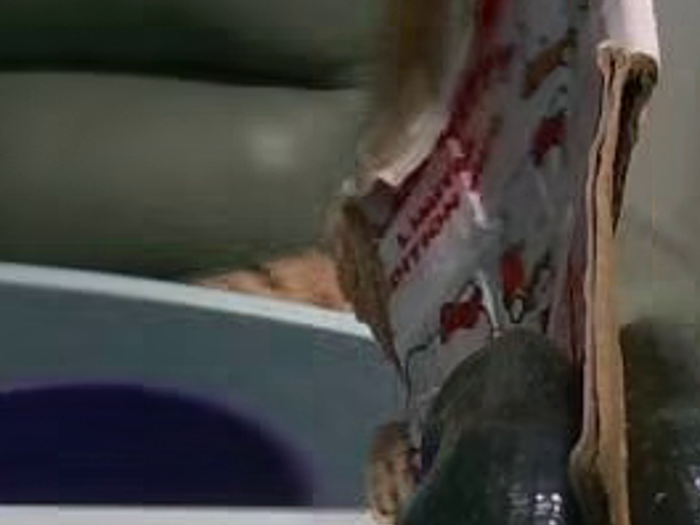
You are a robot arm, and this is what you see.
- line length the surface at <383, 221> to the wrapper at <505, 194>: 1.7 inches.
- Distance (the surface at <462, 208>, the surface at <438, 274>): 0.5 inches.
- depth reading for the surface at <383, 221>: 8.0 inches.
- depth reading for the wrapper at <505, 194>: 6.4 inches.
